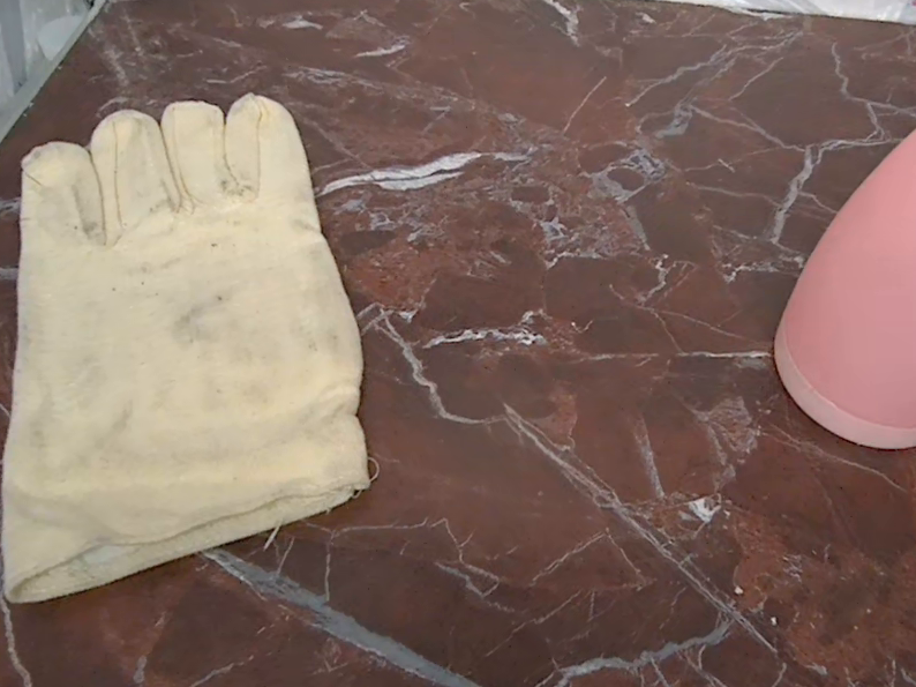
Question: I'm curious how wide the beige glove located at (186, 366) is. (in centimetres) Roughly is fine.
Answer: 14 cm

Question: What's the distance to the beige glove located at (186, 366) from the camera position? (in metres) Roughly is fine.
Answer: 0.33 m

